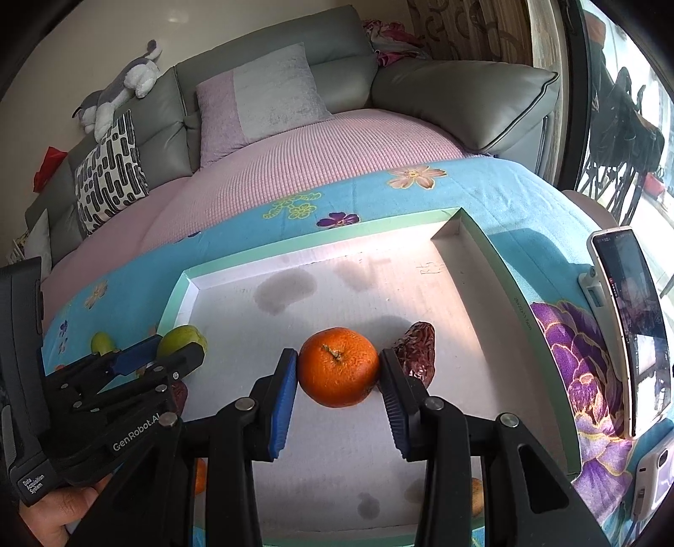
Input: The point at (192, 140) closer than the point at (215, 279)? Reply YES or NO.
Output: NO
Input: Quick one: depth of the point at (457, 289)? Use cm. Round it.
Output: approximately 19 cm
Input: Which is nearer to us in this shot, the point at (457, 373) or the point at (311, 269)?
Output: the point at (457, 373)
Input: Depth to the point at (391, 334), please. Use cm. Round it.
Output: approximately 18 cm
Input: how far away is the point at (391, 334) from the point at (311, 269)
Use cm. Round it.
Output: approximately 10 cm
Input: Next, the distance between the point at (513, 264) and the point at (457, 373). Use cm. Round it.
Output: approximately 12 cm
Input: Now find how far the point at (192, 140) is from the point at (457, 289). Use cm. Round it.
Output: approximately 102 cm
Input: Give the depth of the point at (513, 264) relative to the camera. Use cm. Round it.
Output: approximately 19 cm
